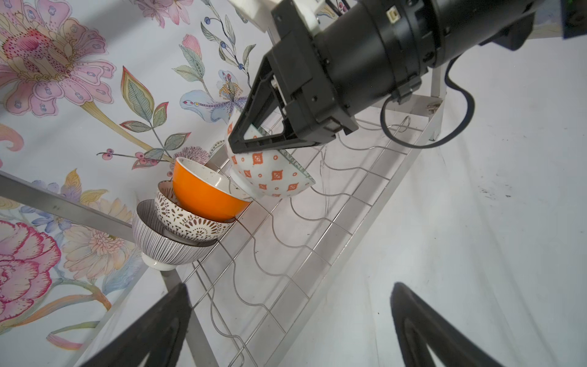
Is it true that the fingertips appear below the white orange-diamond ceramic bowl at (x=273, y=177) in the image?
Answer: Yes.
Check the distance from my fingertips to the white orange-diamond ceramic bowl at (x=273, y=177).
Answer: 11.0 cm away.
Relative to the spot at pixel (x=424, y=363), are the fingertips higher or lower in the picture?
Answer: The fingertips are higher in the picture.
